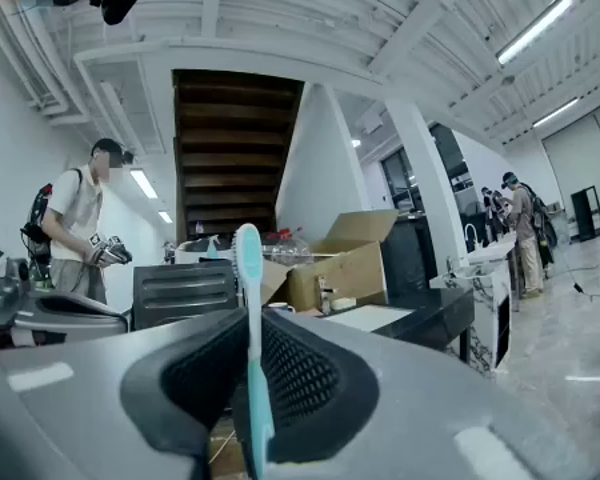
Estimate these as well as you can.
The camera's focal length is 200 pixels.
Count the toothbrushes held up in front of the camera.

One

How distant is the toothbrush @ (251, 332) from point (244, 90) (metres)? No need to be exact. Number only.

2.0

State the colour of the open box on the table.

Brown

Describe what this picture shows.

A gripper holds a toothbrush upright in a bright white indoor space with a dark staircase, an open cardboard box, and people wearing backpacks and caps standing at the sides.

